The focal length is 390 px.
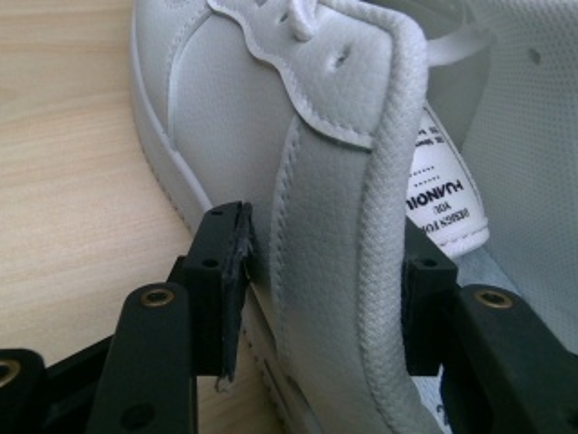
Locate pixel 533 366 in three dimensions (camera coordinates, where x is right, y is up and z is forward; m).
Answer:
(0.034, -0.021, 0.056)

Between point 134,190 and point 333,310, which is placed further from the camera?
point 134,190

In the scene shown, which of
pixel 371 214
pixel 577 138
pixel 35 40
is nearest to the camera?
pixel 371 214

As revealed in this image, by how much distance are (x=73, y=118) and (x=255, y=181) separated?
12.4 cm

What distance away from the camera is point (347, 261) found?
0.242 ft

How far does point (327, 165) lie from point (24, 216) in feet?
0.428

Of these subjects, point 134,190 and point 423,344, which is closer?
point 423,344

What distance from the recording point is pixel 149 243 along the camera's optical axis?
15.1 cm

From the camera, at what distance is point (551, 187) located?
0.391 feet

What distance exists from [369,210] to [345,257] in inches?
0.40

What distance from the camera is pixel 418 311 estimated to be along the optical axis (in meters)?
0.077

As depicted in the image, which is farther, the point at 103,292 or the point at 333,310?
the point at 103,292

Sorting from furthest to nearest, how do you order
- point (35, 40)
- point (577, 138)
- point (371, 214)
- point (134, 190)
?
1. point (35, 40)
2. point (134, 190)
3. point (577, 138)
4. point (371, 214)

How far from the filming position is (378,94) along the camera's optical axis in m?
0.069

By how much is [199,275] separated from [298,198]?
0.025 m

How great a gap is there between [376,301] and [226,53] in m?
0.073

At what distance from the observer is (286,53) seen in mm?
87

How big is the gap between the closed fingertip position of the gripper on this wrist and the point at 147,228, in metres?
0.072

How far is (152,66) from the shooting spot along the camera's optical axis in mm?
133

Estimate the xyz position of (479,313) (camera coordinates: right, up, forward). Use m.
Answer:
(0.032, -0.016, 0.067)

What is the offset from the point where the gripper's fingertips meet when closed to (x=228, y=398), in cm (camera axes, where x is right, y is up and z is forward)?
(-2.4, -5.4, 1.8)

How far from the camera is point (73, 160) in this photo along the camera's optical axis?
16.1cm

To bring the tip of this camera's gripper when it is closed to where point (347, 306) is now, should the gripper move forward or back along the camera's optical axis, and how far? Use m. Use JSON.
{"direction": "back", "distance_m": 0.039}

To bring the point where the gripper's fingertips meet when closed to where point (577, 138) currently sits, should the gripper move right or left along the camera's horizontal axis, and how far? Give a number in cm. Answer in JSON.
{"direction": "right", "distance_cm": 7.2}

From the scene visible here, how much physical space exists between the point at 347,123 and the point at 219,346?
49 mm

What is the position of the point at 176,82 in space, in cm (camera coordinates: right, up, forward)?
(-3.6, 4.2, 12.2)

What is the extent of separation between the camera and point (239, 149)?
97mm
